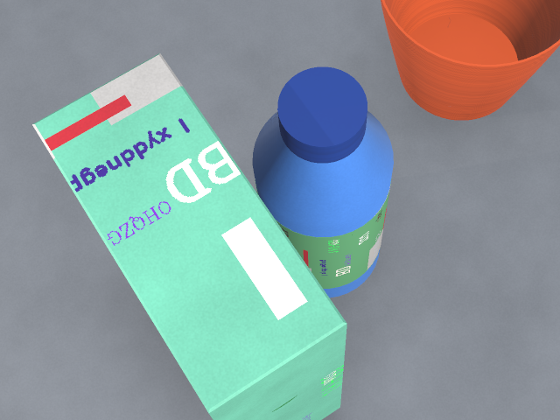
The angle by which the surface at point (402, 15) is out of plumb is 12 deg.
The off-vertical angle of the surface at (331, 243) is 0 deg.
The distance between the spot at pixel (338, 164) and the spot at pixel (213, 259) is 6.3 cm.
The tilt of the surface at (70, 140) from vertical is 90 deg.
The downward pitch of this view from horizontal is 68 deg.
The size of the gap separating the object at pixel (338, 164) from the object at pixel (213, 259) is 0.9 cm.
